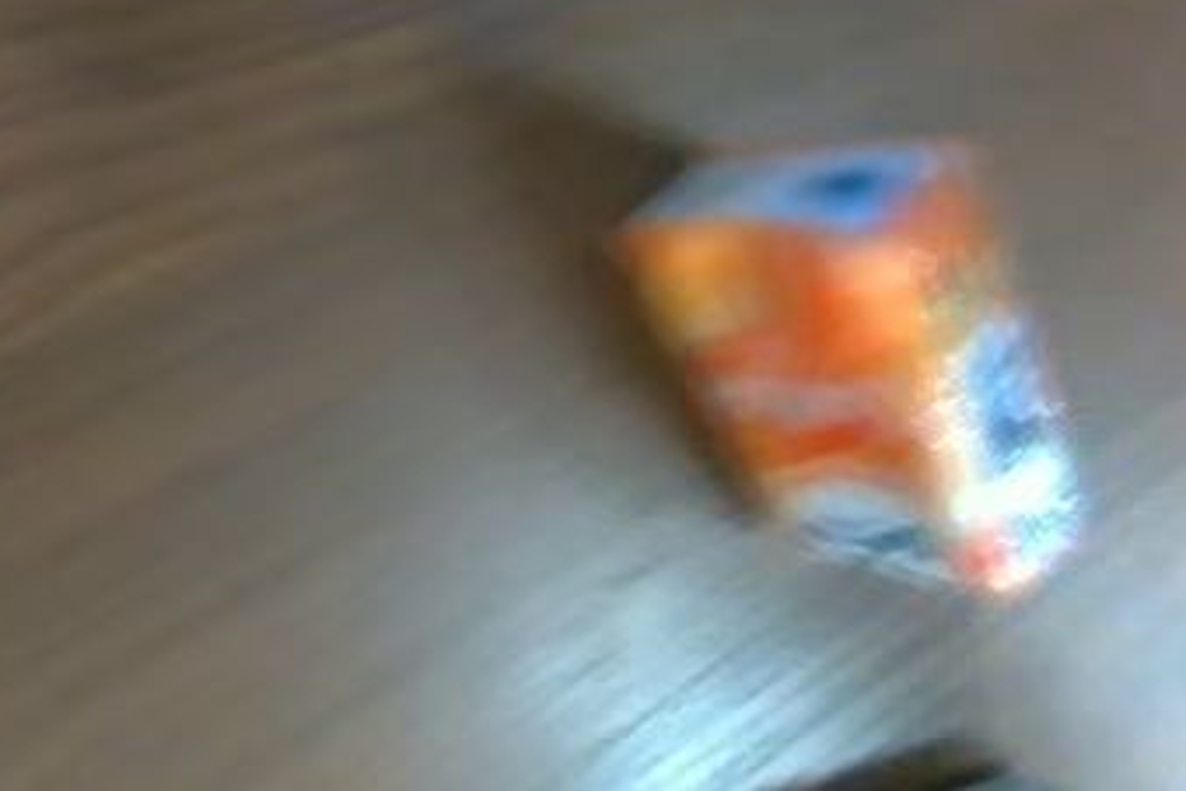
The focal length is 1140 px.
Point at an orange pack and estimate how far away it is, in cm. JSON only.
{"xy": [806, 257], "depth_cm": 16.6}
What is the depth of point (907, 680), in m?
0.256
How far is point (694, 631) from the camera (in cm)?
22.2
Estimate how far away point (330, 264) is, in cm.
17.2
